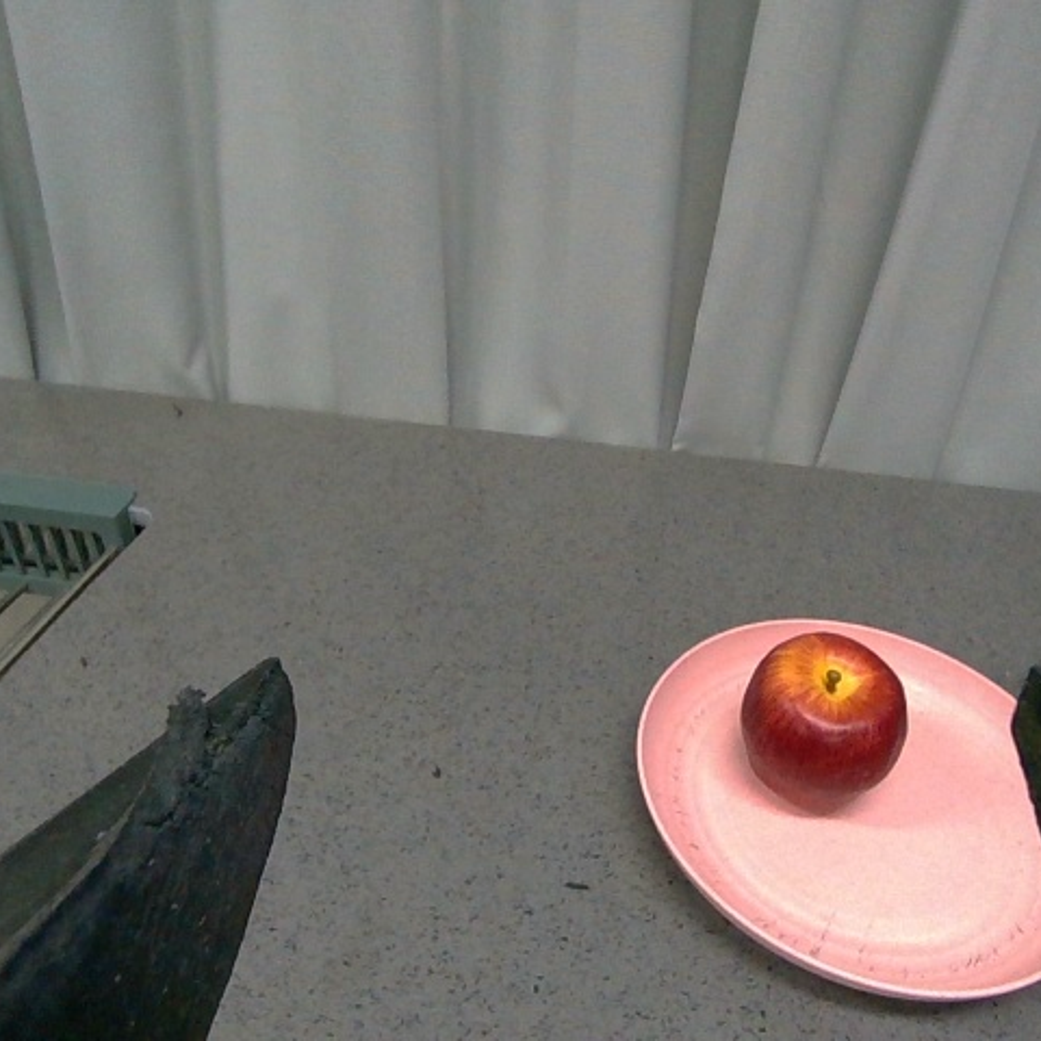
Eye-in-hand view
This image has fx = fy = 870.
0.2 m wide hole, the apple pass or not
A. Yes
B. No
A

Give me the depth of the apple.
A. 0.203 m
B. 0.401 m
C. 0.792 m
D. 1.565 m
B

